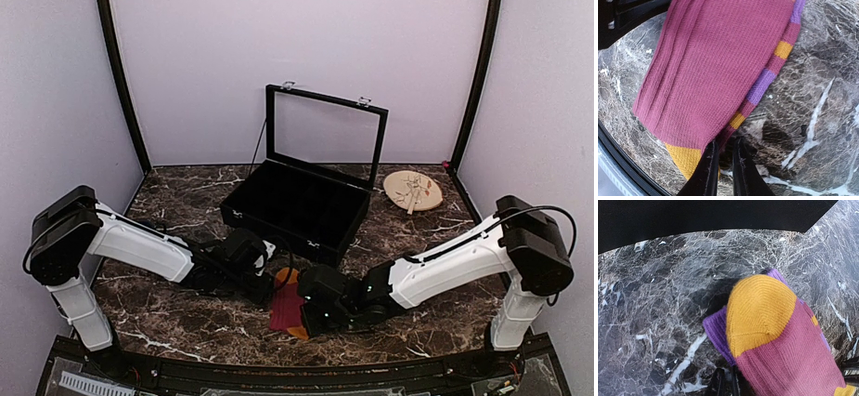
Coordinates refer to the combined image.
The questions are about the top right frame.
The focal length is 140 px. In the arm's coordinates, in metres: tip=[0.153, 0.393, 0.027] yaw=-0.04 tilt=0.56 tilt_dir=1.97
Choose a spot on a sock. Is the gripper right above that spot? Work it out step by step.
Sock: at (716, 69)
Spot straight below the gripper: (731, 140)
Error right in the picture ≈ -0.008 m
Error up in the picture ≈ 0.047 m
Picture right, in the arm's axes = (cos(yaw), sin(yaw)) = (cos(-0.04), sin(-0.04)) = (0.999, -0.040)
Picture up, in the arm's axes = (-sin(yaw), cos(yaw)) = (0.040, 0.999)
Move = error right × picture right + error up × picture up = -0.008 × (0.999, -0.040) + 0.047 × (0.040, 0.999) = (-0.006, 0.047) m
Target = tip + move = (0.153, 0.393) + (-0.006, 0.047) = (0.147, 0.440) m
Length of the move = √((-0.006)² + 0.047²) = 0.047 m
Lined up (within 0.02 m)? 0.047 ≥ 0.02, so no
